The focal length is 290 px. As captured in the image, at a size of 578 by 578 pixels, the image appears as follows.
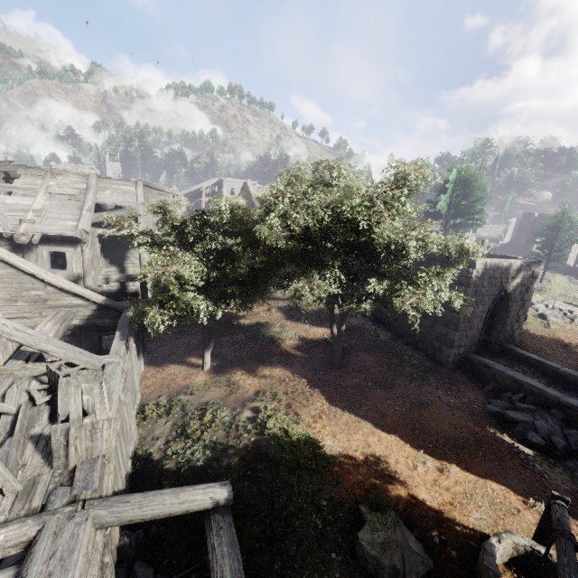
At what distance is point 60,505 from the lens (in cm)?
472

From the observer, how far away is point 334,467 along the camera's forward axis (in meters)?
8.14

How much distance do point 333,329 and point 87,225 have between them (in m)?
12.8

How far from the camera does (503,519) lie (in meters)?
7.17

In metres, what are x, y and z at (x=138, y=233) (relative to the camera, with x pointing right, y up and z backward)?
(-5.28, 1.95, -10.16)

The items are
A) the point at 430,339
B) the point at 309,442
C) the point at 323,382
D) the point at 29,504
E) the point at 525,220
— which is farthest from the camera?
the point at 525,220

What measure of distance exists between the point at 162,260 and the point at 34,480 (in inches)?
242

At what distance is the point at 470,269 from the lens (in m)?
12.5

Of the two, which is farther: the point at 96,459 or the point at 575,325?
the point at 575,325

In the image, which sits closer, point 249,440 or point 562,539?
point 562,539

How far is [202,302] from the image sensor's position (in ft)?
31.2

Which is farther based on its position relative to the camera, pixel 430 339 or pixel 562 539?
pixel 430 339

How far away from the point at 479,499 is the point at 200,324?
624 inches

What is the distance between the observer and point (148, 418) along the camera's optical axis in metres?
11.0

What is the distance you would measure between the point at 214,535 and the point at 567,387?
16008mm

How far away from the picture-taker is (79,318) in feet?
39.1

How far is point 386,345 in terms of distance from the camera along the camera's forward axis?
557 inches

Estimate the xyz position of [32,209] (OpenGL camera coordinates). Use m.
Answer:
(-12.33, 3.80, -13.91)

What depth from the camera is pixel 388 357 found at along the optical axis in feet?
44.8

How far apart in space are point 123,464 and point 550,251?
123ft

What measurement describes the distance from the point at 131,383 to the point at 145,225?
493 inches

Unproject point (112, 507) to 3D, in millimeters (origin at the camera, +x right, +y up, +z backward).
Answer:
(-2952, -3647, -4832)

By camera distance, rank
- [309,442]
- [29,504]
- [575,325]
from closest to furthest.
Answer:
[29,504]
[309,442]
[575,325]
